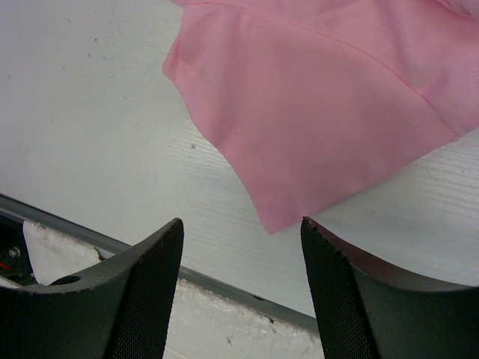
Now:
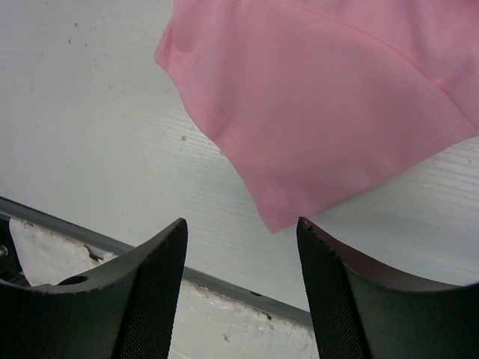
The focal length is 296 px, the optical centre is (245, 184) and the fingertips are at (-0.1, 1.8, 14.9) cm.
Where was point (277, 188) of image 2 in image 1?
[277, 191]
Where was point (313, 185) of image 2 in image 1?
[310, 188]
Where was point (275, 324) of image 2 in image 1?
[277, 327]
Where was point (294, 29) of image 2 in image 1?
[290, 44]
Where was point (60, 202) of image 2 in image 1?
[72, 205]
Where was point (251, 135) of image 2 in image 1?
[252, 142]
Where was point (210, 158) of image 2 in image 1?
[218, 165]
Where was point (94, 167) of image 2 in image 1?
[106, 173]
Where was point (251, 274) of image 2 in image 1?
[254, 277]
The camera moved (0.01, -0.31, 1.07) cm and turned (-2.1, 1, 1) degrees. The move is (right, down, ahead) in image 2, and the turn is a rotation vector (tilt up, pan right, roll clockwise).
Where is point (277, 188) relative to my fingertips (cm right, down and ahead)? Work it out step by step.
In image 1: (277, 191)
Lens distortion: small
Corrected for the turn = (277, 191) rotated by (2.1, -1, -1) degrees = (272, 180)
Disparity in y = 180 - 188 = -8 px, too small to triangulate
Depth ≈ 19.3 cm
Right of the camera = (x - centre x) * depth / focal length = (277 - 245) * 19.3 / 296 = 2.1 cm
Down from the camera = (y - centre y) * depth / focal length = (188 - 184) * 19.3 / 296 = 0.3 cm
Offset = (right, down, depth) - fingertips = (2.1, 0.3, 19.3) - (-0.1, 1.8, 14.9) = (2.2, -1.5, 4.4) cm
Between the fingers? no
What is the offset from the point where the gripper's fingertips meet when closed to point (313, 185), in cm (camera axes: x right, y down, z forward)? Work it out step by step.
In image 1: (310, 188)
Lens distortion: small
Corrected for the turn = (310, 188) rotated by (2.1, -1, -1) degrees = (305, 176)
Disparity in y = 176 - 185 = -9 px, too small to triangulate
Depth ≈ 18.2 cm
Right of the camera = (x - centre x) * depth / focal length = (313 - 245) * 18.2 / 296 = 4.2 cm
Down from the camera = (y - centre y) * depth / focal length = (185 - 184) * 18.2 / 296 = 0.1 cm
Offset = (right, down, depth) - fingertips = (4.2, 0.1, 18.2) - (-0.1, 1.8, 14.9) = (4.3, -1.7, 3.3) cm
Between the fingers? no
